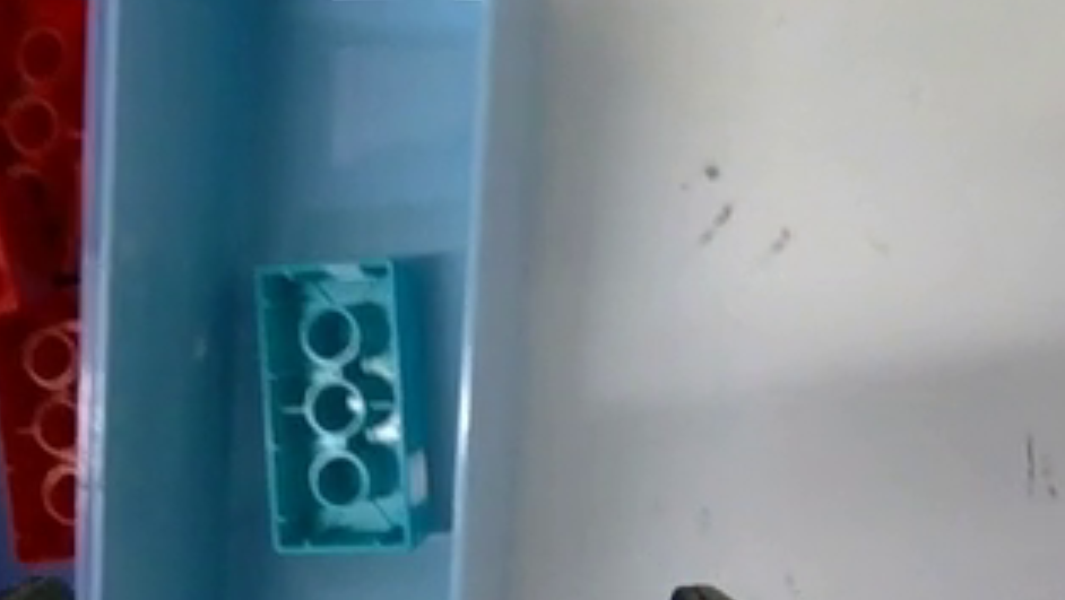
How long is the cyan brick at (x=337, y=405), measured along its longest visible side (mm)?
around 63 millimetres
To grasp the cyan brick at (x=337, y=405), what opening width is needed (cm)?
Roughly 3.0 centimetres.
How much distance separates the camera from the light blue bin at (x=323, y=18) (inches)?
Roughly 12.2 inches.
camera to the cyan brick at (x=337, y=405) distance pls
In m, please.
About 0.295 metres from the camera.
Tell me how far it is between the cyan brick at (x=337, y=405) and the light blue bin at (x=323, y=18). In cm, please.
My estimate is 9.2 centimetres.
